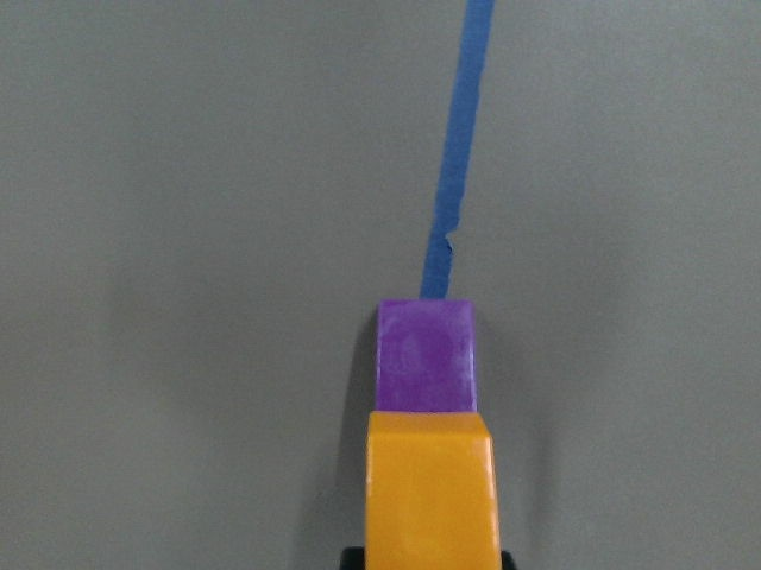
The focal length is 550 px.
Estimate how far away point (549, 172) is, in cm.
19.7
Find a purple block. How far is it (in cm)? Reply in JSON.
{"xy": [426, 335], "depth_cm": 17.4}
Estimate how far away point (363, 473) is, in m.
0.200
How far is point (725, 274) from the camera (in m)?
0.193
